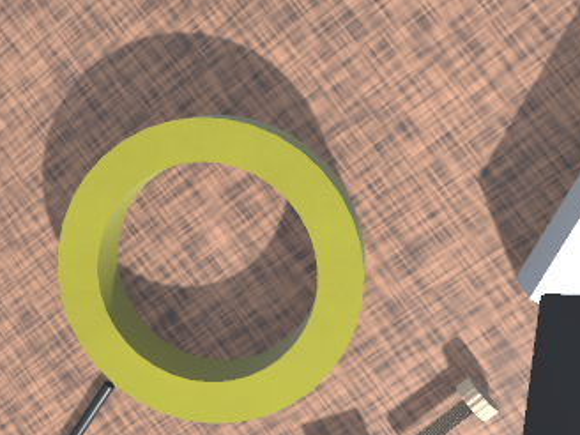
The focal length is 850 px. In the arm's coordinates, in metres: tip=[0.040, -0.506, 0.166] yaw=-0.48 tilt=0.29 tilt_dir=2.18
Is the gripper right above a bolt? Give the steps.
Bolt: at (451, 418)
Going straight down, the gripper lands at: (319, 199)
Gap right in the picture ≈ 0.045 m
Gap up in the picture ≈ -0.074 m
Picture right, in the arm's axes = (cos(yaw), sin(yaw)) = (cos(-0.48), sin(-0.48)) = (0.887, -0.462)
Picture up, in the arm's axes = (-sin(yaw), cos(yaw)) = (0.462, 0.887)
Move = gap right · picture right + gap up · picture up = 0.045 · (0.887, -0.462) + (-0.074) · (0.462, 0.887) = (0.006, -0.086) m
New position = tip + move = (0.040, -0.506) + (0.006, -0.086) = (0.046, -0.592) m
Length of the move = √(0.006² + (-0.086)²) = 0.086 m
Lined up (within 0.02 m)? 0.086 ≥ 0.02, so no
